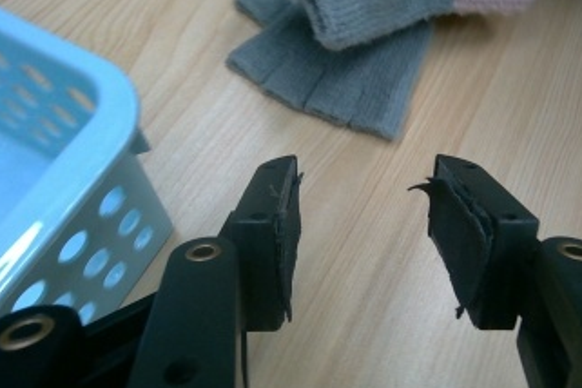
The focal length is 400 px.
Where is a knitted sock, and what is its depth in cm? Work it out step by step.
Pixel: (349, 86)
Edge pixels: (253, 37), (414, 83)
Size in the image = √((414 - 253)² + (83 - 37)²) = 167 px
Physical size ≈ 8.9 cm
Depth = focal length · physical size / size in the image = 400 · 8.9 / 167 = 21.3 cm
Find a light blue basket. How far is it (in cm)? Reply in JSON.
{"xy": [62, 227], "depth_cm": 7.8}
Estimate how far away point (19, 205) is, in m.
0.08
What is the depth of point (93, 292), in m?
0.12
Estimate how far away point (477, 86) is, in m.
0.22
